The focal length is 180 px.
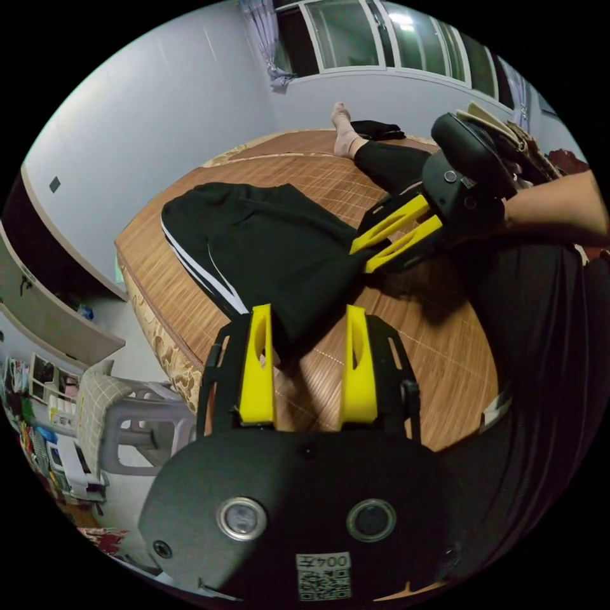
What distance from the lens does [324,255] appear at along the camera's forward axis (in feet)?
1.028

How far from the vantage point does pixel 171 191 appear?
3.042 ft

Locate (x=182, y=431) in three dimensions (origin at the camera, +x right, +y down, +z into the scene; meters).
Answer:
(-0.615, 0.596, 0.637)

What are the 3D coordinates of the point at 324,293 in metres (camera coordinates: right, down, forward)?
(0.025, -0.025, 0.250)

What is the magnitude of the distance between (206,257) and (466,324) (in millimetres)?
544

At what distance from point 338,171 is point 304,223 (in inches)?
16.15

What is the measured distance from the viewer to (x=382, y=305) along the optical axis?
275 millimetres

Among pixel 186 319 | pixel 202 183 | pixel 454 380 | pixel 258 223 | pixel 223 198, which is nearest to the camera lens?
pixel 454 380

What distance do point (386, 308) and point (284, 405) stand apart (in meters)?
0.212

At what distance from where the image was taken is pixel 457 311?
250 mm

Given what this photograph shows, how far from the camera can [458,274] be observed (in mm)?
282

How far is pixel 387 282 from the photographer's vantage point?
0.293 metres

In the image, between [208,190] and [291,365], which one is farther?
[208,190]

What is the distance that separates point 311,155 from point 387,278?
0.814 meters

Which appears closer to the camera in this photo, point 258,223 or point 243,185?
point 258,223

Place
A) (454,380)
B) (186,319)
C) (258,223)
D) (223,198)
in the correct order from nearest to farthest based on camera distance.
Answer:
1. (454,380)
2. (186,319)
3. (258,223)
4. (223,198)

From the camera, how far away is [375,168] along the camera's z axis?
0.443m

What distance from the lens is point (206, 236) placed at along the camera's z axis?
0.406m

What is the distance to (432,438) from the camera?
6.75 inches

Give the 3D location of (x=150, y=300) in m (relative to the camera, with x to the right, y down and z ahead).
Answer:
(-0.422, -0.028, 0.375)

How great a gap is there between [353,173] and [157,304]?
75.5 centimetres

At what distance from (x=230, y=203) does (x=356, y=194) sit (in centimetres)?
39.1

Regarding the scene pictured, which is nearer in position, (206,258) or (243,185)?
(206,258)
